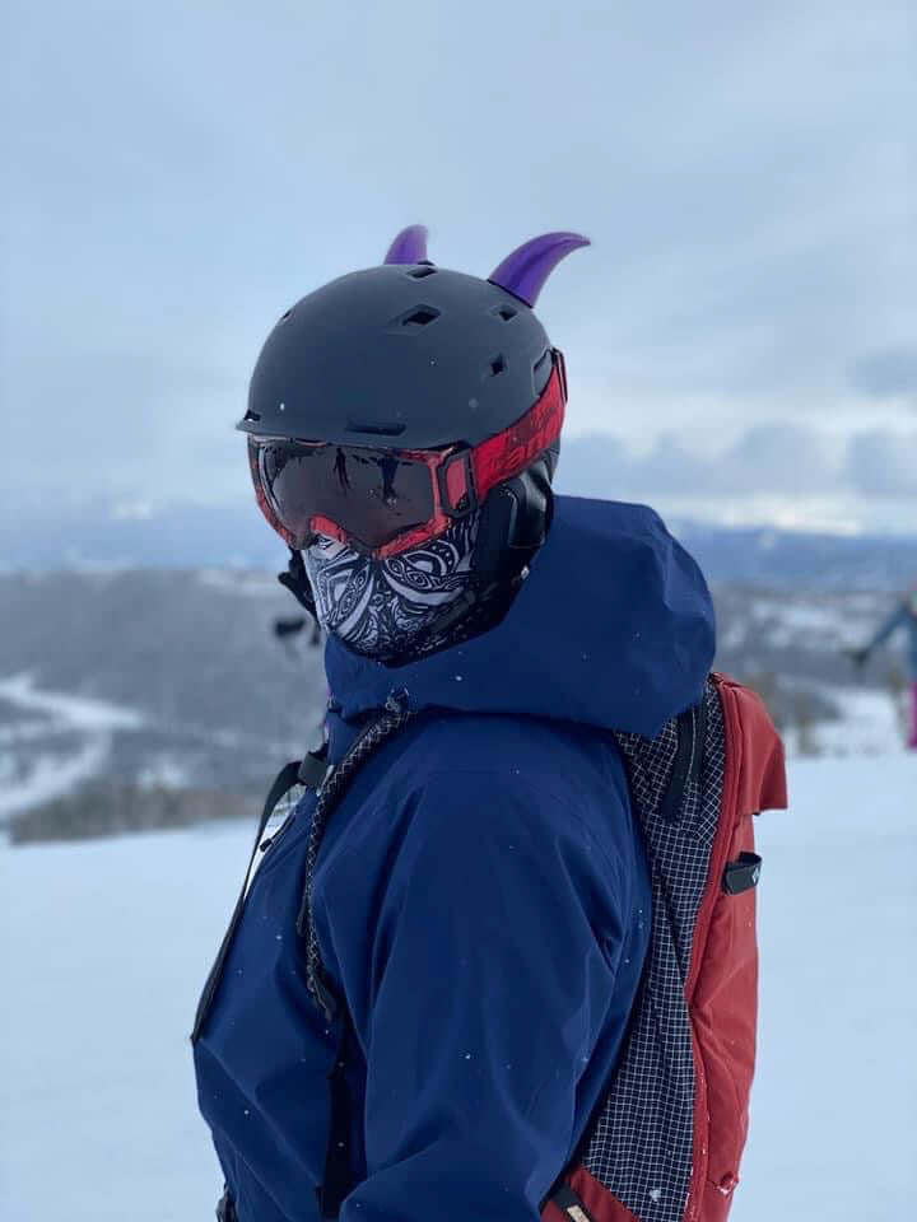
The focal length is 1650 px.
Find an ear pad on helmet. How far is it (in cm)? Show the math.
Position in the image: (515, 523)
Endpoints: (485, 586), (549, 451)
Span in the image = sqrt((549 - 485)**2 + (586 - 451)**2) = 149 px
True span ~ 12.1 cm
Distance = focal length * true span / span in the image = 1650 * 12.1 / 149 = 134.0 cm
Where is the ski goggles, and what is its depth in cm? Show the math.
Position in the image: (394, 481)
Endpoints: (261, 509), (557, 435)
Span in the image = sqrt((557 - 261)**2 + (509 - 435)**2) = 305 px
True span ~ 24.2 cm
Distance = focal length * true span / span in the image = 1650 * 24.2 / 305 = 130.9 cm
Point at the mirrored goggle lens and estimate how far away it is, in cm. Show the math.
Position in the image: (343, 490)
Endpoints: (252, 474), (434, 504)
Span in the image = sqrt((434 - 252)**2 + (504 - 474)**2) = 184 px
True span ~ 14.6 cm
Distance = focal length * true span / span in the image = 1650 * 14.6 / 184 = 130.9 cm
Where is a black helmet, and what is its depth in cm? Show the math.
Position in the image: (414, 409)
Endpoints: (269, 521), (587, 243)
Span in the image = sqrt((587 - 269)**2 + (521 - 243)**2) = 422 px
True span ~ 34.1 cm
Distance = focal length * true span / span in the image = 1650 * 34.1 / 422 = 133.3 cm
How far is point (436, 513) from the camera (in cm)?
129.3
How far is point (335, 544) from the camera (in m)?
1.319
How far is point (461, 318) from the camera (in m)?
1.357
